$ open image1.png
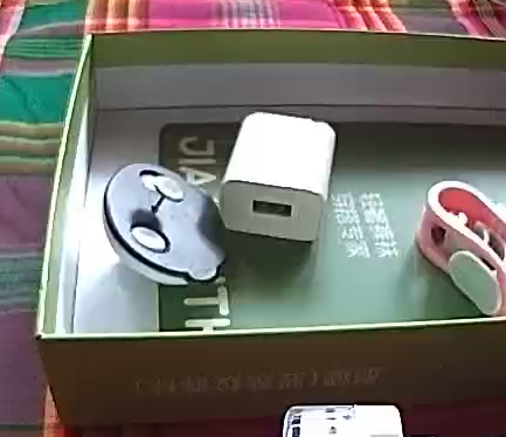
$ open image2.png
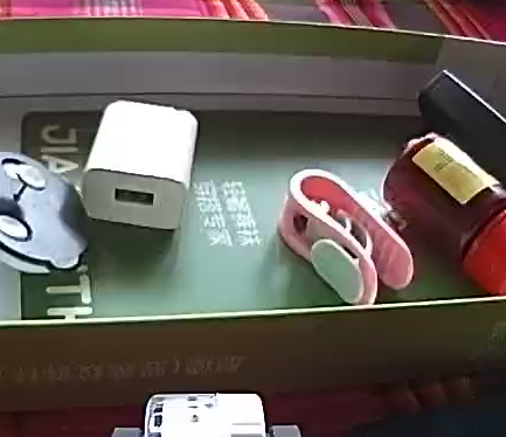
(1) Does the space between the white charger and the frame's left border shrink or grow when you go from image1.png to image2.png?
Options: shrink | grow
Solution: shrink
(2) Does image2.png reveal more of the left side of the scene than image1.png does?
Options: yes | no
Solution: no
